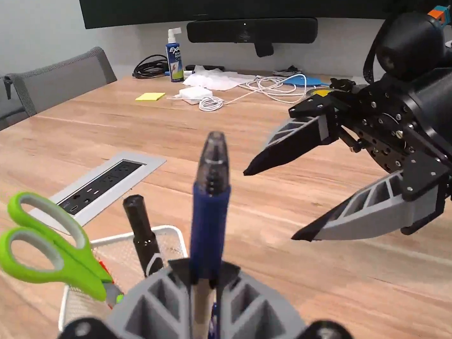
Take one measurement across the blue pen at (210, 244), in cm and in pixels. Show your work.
True size ~ 1.1 cm
Opposite edges: (190, 243), (223, 245)
Apparent size = sqrt((223 - 190)**2 + (245 - 243)**2) = 33 px
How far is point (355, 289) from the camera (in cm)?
32.8
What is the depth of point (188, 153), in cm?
64.3
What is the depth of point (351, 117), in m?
0.259
